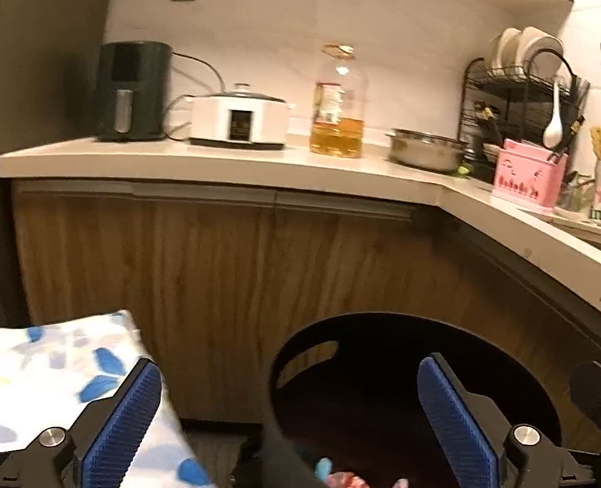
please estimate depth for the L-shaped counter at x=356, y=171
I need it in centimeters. approx. 70.8 cm
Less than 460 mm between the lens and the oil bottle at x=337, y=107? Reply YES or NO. NO
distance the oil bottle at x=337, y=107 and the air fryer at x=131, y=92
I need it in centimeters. approx. 57.4 cm
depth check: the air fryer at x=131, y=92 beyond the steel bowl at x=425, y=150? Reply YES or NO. NO
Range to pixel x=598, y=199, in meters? approx. 0.749 m
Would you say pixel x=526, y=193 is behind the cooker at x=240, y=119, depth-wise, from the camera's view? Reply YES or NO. NO
